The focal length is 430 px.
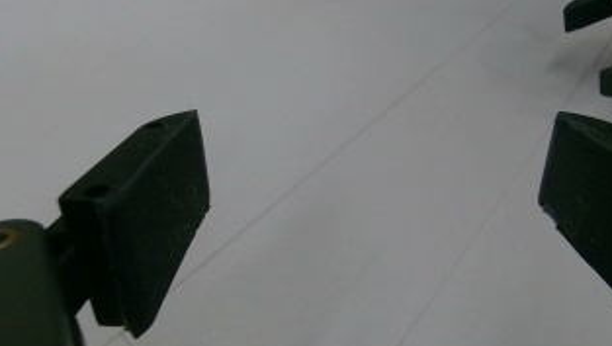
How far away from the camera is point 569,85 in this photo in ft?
1.070

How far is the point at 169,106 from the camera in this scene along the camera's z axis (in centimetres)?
26.5

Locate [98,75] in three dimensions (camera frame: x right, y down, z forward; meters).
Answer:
(-0.127, -0.061, 0.276)

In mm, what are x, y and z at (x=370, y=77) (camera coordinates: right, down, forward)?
(47, -69, 302)

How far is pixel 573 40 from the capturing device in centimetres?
37.1

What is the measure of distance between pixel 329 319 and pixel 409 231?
0.216ft

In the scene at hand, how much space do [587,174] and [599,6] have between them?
0.318m

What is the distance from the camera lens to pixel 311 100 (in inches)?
11.02

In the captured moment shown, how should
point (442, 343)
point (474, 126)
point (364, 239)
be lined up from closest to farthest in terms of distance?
1. point (442, 343)
2. point (364, 239)
3. point (474, 126)

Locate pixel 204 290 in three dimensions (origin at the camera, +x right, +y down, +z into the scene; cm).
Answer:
(-4.5, 5.3, 19.6)

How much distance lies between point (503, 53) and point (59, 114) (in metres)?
0.325

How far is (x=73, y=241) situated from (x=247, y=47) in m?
0.254

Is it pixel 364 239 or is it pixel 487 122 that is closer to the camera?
pixel 364 239

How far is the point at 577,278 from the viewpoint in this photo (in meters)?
0.216

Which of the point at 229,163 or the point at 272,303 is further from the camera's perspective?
the point at 229,163

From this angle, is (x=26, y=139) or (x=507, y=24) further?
(x=507, y=24)

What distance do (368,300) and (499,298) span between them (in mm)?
68

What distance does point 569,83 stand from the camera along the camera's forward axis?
12.88 inches

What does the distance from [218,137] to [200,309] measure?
4.01 inches

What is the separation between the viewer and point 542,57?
346 mm

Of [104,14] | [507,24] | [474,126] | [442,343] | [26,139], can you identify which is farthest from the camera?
[507,24]

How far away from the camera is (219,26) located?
0.321 m

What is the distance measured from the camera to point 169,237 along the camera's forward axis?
86 millimetres
